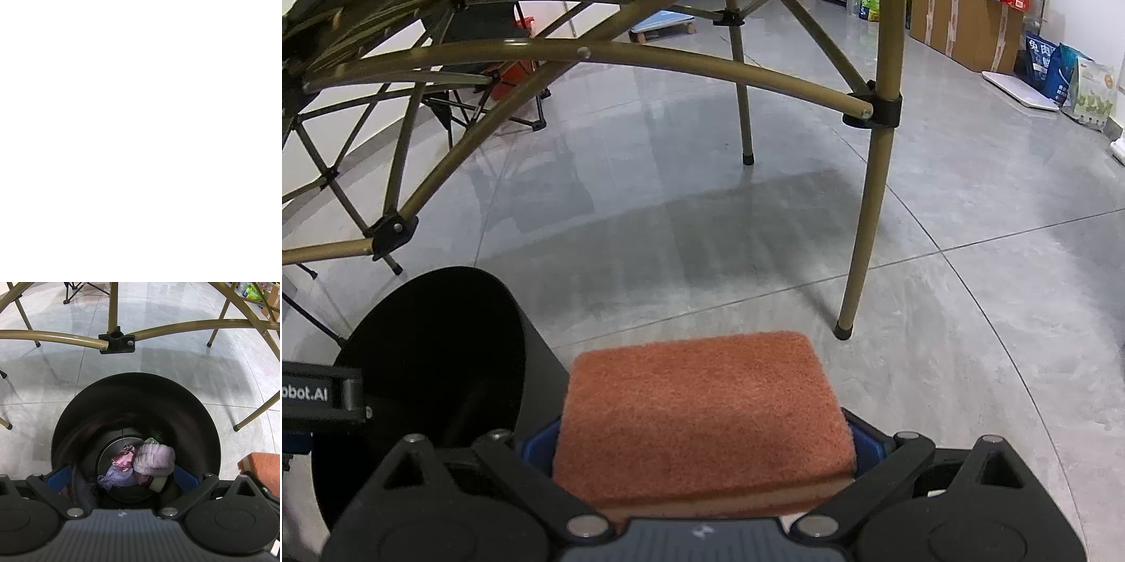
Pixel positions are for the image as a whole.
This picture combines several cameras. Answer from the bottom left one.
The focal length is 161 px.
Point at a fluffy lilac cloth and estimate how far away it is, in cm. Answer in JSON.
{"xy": [155, 459], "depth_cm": 33.2}
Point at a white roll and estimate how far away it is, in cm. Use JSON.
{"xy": [158, 483], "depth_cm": 36.2}
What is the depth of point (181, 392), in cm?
21.4
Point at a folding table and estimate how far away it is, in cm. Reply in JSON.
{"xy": [117, 340], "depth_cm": 18.5}
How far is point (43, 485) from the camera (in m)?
0.08
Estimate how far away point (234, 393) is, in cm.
52.4
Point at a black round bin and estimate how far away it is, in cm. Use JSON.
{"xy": [134, 393], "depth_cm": 25.4}
